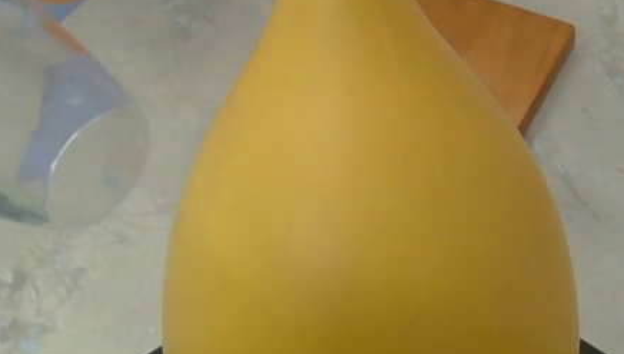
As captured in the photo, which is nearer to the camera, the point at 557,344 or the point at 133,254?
the point at 557,344

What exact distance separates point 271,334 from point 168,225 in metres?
0.38

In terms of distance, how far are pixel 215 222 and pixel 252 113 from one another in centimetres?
1.4

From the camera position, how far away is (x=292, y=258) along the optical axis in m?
0.07

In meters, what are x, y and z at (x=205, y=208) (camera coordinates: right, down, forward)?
(-0.013, 0.004, 0.080)

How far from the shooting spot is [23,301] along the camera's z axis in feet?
1.50

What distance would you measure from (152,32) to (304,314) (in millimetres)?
482

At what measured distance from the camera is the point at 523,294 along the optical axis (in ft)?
0.25

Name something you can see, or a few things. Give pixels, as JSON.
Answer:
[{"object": "yellow wine glass", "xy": [369, 274]}]

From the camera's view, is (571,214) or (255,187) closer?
(255,187)

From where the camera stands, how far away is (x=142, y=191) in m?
0.46

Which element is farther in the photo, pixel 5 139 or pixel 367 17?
pixel 5 139

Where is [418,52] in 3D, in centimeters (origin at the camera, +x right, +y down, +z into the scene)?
(1.3, -1.5, 7.2)

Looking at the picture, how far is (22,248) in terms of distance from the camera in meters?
0.48

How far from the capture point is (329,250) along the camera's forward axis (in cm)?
7.0

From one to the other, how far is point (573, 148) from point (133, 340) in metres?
0.30

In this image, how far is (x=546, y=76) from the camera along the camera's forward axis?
1.170ft

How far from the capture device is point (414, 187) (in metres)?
0.07
